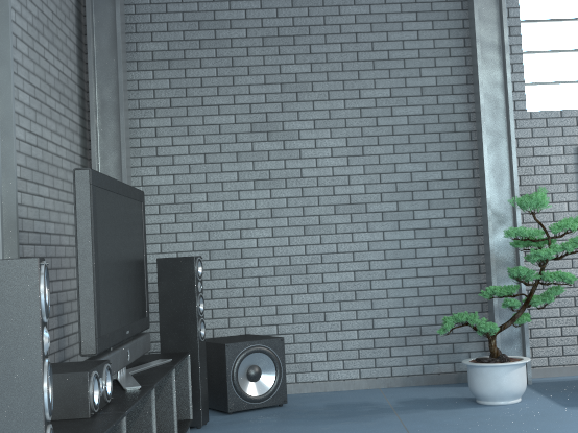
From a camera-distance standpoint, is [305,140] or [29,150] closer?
[29,150]

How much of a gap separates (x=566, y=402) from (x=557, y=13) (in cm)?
314

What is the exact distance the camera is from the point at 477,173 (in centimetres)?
691

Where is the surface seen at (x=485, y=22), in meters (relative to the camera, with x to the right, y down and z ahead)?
(1.46, -1.44, 6.75)

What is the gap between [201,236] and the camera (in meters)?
6.90

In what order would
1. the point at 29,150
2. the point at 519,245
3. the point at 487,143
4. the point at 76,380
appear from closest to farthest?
the point at 76,380
the point at 29,150
the point at 519,245
the point at 487,143

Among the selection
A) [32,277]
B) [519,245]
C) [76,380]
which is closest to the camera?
[32,277]

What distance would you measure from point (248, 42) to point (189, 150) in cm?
93

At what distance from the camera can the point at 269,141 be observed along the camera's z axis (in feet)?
22.7

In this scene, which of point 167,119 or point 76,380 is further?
point 167,119

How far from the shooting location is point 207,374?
636cm

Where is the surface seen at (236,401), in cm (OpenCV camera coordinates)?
(-34, 121, 612)

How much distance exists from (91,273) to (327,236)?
10.9 ft

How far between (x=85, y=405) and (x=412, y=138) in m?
4.21

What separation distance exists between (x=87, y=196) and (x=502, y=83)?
3900 millimetres

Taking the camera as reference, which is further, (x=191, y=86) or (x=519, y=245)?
(x=191, y=86)

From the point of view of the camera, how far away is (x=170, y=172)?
692 cm

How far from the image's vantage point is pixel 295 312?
22.6 feet

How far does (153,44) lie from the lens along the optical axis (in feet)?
22.8

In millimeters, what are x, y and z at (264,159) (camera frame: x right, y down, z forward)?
(-181, -430, 6925)

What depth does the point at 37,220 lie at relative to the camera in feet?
17.9

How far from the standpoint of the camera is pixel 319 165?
22.7 ft

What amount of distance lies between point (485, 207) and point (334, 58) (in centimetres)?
159
